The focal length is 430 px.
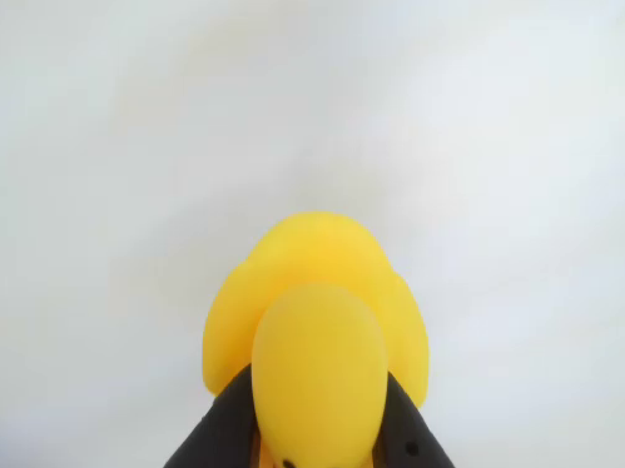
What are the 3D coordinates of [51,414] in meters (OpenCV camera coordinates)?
(-0.133, 0.093, 0.211)

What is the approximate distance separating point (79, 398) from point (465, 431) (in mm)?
189

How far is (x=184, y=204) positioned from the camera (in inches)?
8.40

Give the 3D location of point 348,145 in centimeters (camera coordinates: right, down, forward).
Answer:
(1.7, -4.2, 21.0)

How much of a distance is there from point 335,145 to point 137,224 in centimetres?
10.7

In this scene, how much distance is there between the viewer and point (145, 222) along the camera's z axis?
0.214 m

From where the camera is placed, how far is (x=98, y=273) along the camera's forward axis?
214mm

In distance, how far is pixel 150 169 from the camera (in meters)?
0.213

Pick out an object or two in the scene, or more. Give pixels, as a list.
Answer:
- yellow duck (315, 318)

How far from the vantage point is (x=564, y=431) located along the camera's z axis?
0.207 meters

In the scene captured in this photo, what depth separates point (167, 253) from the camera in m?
0.213

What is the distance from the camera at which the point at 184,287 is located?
212 millimetres

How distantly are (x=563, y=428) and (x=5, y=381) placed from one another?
27.4cm

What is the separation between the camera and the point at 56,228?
217mm

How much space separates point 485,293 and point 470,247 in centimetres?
2.2
